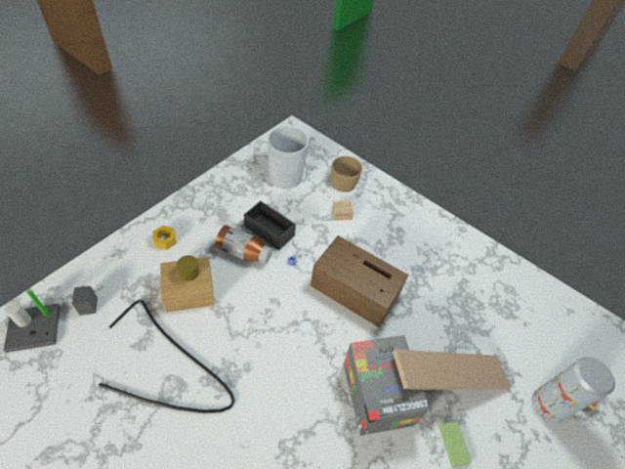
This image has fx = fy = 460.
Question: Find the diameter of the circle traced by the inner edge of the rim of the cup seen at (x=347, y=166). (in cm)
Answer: 6.0 centimeters

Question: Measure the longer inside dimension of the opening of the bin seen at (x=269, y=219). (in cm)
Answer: 8.1 centimeters

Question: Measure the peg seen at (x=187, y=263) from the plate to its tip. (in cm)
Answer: 2.6 centimeters

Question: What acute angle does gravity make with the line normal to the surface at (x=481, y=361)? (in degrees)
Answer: 25°

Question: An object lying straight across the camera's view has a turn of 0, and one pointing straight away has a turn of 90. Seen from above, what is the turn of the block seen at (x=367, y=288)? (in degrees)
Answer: 33°

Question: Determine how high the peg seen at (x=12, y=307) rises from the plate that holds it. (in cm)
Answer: 4.3 centimeters

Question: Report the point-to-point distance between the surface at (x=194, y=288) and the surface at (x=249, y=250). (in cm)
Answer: 11.7 centimeters

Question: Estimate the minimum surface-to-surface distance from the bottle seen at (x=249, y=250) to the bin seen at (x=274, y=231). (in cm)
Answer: 1.8 centimeters

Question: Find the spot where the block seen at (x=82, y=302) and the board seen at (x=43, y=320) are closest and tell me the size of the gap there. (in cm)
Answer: 3.1 centimeters

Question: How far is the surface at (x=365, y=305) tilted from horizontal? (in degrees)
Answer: 90°

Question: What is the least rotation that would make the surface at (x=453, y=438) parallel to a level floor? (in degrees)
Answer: 0°

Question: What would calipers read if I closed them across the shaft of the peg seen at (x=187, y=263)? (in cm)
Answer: 3.4 centimeters

